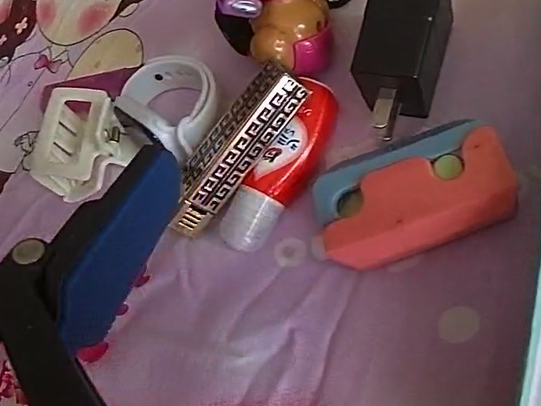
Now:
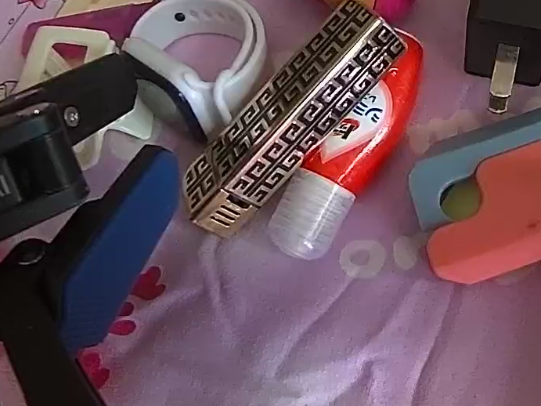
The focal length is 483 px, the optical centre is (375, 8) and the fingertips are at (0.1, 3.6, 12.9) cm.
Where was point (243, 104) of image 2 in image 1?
[201, 140]
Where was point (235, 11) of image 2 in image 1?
[196, 71]
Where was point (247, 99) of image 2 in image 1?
[204, 136]
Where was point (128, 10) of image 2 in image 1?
[122, 73]
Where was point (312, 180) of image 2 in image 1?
[250, 193]
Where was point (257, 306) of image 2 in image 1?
[213, 289]
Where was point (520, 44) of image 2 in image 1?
[395, 86]
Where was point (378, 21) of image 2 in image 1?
[284, 76]
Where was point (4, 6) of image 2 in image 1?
[23, 71]
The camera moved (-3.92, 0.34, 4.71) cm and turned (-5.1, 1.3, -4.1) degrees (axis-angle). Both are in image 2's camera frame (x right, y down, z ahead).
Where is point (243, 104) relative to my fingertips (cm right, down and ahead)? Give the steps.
Match in image 1: (201, 140)
Lens distortion: too large to triangulate
Estimated depth ≈ 14.0 cm
Right of the camera ≈ -4.0 cm
Down from the camera ≈ 2.9 cm
Offset = (right, down, depth) − fingertips = (-4.0, 2.9, 14.0) − (0.1, 3.6, 12.9) = (-4.1, -0.7, 1.1) cm
Is that point where the fingertips would close? maybe
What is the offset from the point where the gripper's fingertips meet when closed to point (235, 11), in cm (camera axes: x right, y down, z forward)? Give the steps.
Match in image 1: (196, 71)
Lens distortion: too large to triangulate
Estimated depth ≈ 16.5 cm
Right of the camera = (x − centre x) × depth / focal length = (235 − 375) × 16.5 / 483 = -4.8 cm
Down from the camera = (y − centre y) × depth / focal length = (11 − 8) × 16.5 / 483 = 0.1 cm
Offset = (right, down, depth) − fingertips = (-4.8, 0.1, 16.5) − (0.1, 3.6, 12.9) = (-4.9, -3.5, 3.6) cm
Is that point where the fingertips would close? no
